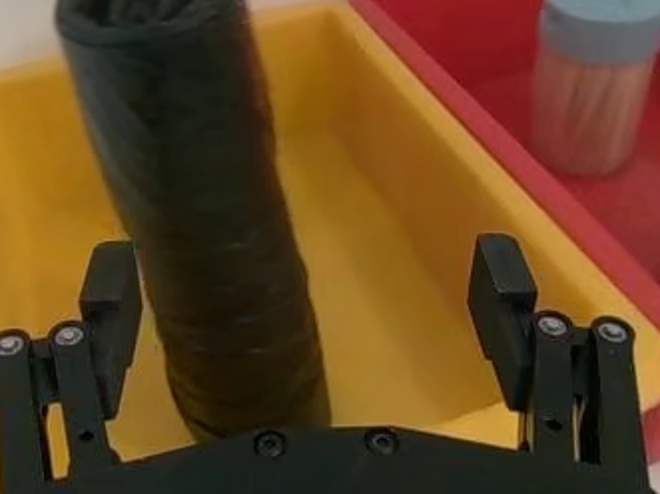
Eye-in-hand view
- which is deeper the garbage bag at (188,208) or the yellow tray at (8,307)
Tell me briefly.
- The yellow tray.
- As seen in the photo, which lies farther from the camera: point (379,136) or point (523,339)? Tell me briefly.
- That's point (379,136).
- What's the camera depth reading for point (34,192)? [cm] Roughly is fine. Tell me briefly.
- That's 35 cm.
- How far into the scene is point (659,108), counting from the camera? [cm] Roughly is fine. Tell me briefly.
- Somewhere near 39 cm.
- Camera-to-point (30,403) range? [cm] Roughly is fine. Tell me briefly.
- About 14 cm from the camera.
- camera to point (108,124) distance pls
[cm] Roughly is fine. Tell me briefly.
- Roughly 17 cm.
